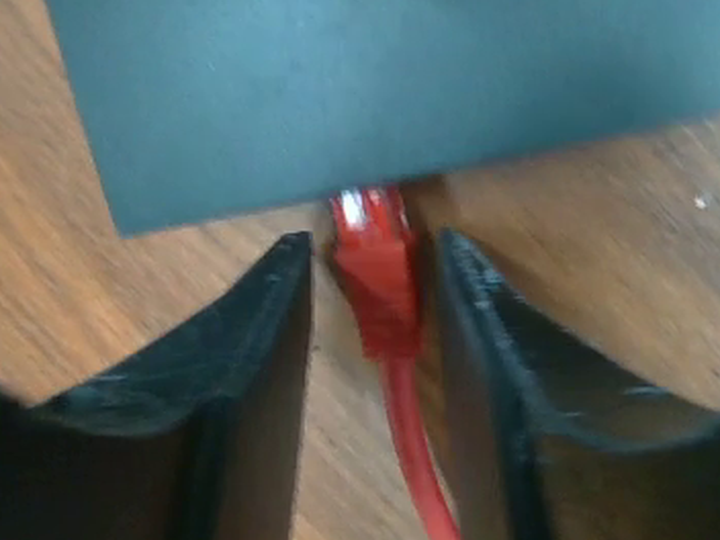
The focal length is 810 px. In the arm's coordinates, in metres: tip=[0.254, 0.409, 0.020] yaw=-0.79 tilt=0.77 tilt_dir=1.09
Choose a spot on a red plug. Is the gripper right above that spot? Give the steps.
Red plug: pixel (377, 244)
Going straight down, the gripper lands at: (370, 250)
Error right in the picture ≈ 0.004 m
Error up in the picture ≈ 0.004 m
Picture right, in the arm's axes = (cos(yaw), sin(yaw)) = (cos(-0.79), sin(-0.79)) = (0.704, -0.710)
Picture up, in the arm's axes = (-sin(yaw), cos(yaw)) = (0.710, 0.704)
Move = error right · picture right + error up · picture up = 0.004 · (0.704, -0.710) + 0.004 · (0.710, 0.704) = (0.006, 0.000) m
Goal = tip + move = (0.254, 0.409) + (0.006, 0.000) = (0.260, 0.409) m
Length of the move = √(0.006² + 0.000²) = 0.006 m
Lined up (within 0.02 m)? 0.006 < 0.02, so yes
